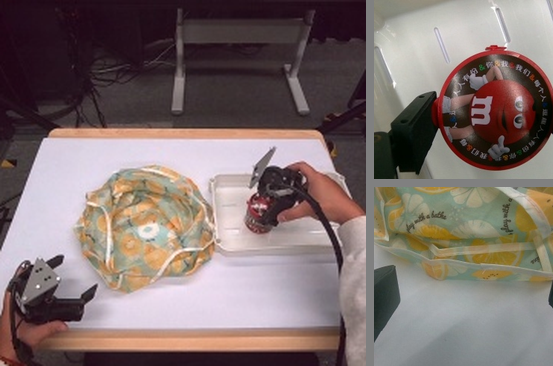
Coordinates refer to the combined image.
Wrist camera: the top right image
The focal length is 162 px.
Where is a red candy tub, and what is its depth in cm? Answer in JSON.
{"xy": [496, 112], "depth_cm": 7.5}
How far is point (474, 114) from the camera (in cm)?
7.6
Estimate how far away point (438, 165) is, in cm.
15.8
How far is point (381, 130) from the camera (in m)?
0.122
